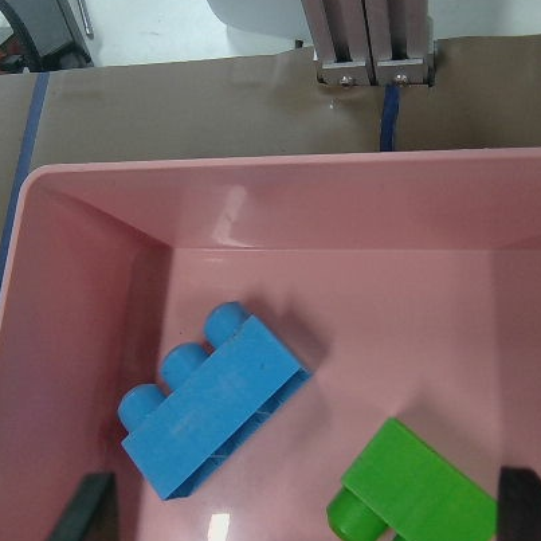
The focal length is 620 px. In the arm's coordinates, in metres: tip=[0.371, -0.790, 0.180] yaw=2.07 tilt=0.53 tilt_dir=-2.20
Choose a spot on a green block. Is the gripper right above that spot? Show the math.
Green block: at (416, 501)
Where the gripper would land: (360, 488)
Offset right in the picture ≈ 0.025 m
Offset up in the picture ≈ -0.007 m
Picture right, in the arm's axes = (cos(yaw), sin(yaw)) = (cos(2.07), sin(2.07)) = (-0.479, 0.878)
Picture up, in the arm's axes = (-sin(yaw), cos(yaw)) = (-0.878, -0.479)
Move = offset right · picture right + offset up · picture up = 0.025 · (-0.479, 0.878) + (-0.007) · (-0.878, -0.479) = (-0.006, 0.025) m
New position = tip + move = (0.371, -0.790) + (-0.006, 0.025) = (0.365, -0.765) m
Length of the move = √((-0.006)² + 0.025²) = 0.026 m
Lined up (within 0.02 m)? 0.026 ≥ 0.02, so no
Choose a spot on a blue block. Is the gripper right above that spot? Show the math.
Blue block: at (215, 400)
Where the gripper would land: (360, 488)
Offset right in the picture ≈ -0.068 m
Offset up in the picture ≈ 0.042 m
Picture right, in the arm's axes = (cos(yaw), sin(yaw)) = (cos(2.07), sin(2.07)) = (-0.479, 0.878)
Picture up, in the arm's axes = (-sin(yaw), cos(yaw)) = (-0.878, -0.479)
Move = offset right · picture right + offset up · picture up = -0.068 · (-0.479, 0.878) + 0.042 · (-0.878, -0.479) = (-0.004, -0.080) m
New position = tip + move = (0.371, -0.790) + (-0.004, -0.080) = (0.367, -0.870) m
Length of the move = √((-0.004)² + (-0.080)²) = 0.080 m
Lined up (within 0.02 m)? 0.080 ≥ 0.02, so no
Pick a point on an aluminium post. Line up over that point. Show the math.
Aluminium post: at (371, 3)
Where the gripper would land: (360, 488)
Offset right in the picture ≈ 0.028 m
Offset up in the picture ≈ 0.223 m
Picture right, in the arm's axes = (cos(yaw), sin(yaw)) = (cos(2.07), sin(2.07)) = (-0.479, 0.878)
Picture up, in the arm's axes = (-sin(yaw), cos(yaw)) = (-0.878, -0.479)
Move = offset right · picture right + offset up · picture up = 0.028 · (-0.479, 0.878) + 0.223 · (-0.878, -0.479) = (-0.209, -0.082) m
New position = tip + move = (0.371, -0.790) + (-0.209, -0.082) = (0.162, -0.872) m
Length of the move = √((-0.209)² + (-0.082)²) = 0.225 m
Lined up already (within 0.02 m)? 0.225 ≥ 0.02, so no
